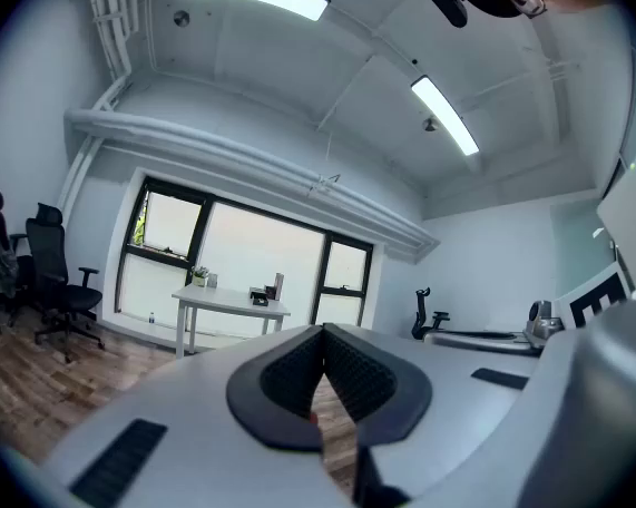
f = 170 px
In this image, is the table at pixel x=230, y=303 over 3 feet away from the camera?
Yes
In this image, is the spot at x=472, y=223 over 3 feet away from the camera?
Yes
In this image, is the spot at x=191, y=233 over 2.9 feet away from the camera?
Yes
